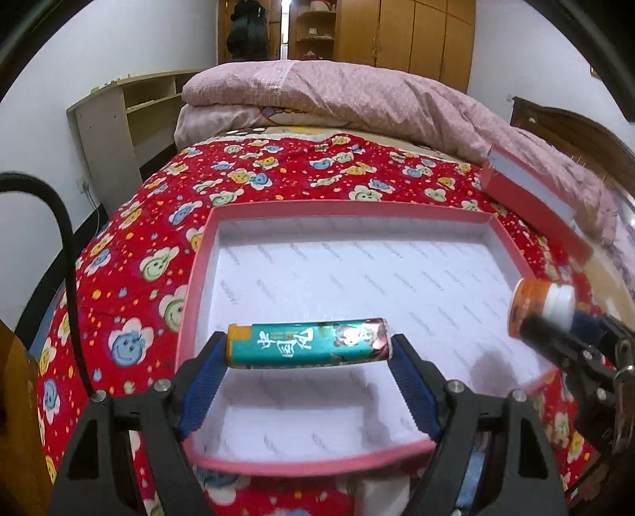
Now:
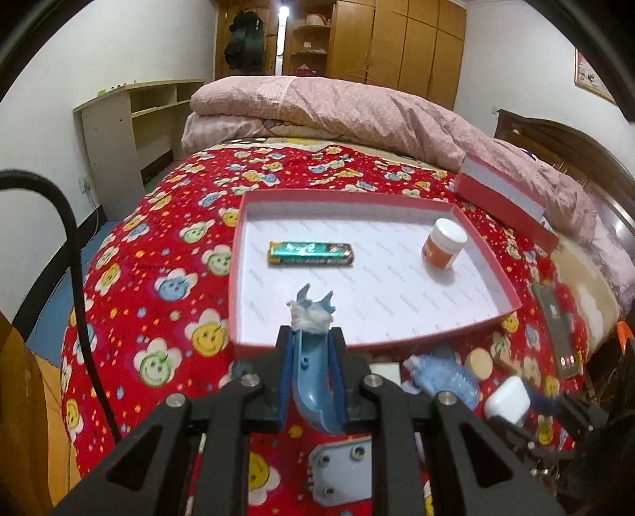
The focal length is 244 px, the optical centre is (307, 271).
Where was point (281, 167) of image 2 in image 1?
[276, 163]
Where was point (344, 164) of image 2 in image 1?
[354, 156]
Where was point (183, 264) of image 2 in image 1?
[140, 312]
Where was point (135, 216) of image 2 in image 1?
[104, 236]
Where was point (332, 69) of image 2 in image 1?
[339, 55]
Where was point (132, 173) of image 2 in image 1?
[131, 171]
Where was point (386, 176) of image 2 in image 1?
[404, 171]
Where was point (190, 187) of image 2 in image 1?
[165, 196]
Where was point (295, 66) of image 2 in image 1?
[301, 53]
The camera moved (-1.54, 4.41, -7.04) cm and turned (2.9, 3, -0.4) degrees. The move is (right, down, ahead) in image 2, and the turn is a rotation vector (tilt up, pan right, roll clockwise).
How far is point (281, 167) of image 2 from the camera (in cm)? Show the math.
Same point in image 1: (276, 163)
Lens distortion: too large to triangulate
Estimated depth: about 40.9 cm
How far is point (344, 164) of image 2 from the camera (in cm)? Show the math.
Same point in image 1: (354, 156)
Lens distortion: too large to triangulate
Estimated depth: about 44.7 cm
